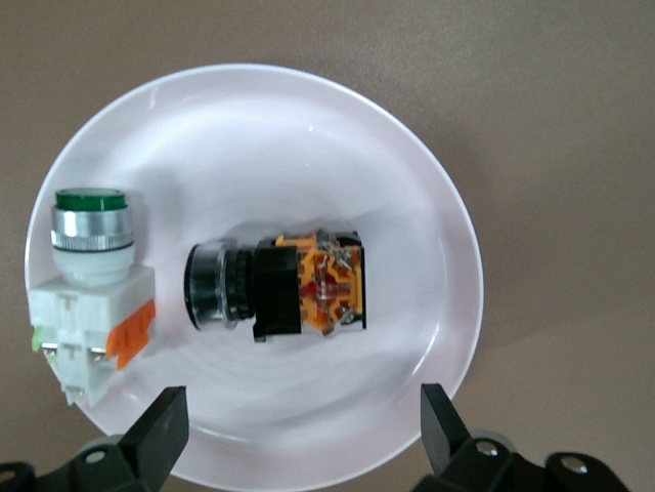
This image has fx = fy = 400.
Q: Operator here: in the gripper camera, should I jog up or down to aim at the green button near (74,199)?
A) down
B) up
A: B
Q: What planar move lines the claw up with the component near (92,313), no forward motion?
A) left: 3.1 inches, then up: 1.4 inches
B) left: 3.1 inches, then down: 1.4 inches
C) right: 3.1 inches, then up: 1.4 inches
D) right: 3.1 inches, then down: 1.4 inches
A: A
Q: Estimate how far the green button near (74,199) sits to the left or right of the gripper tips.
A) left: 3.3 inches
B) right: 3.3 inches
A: A
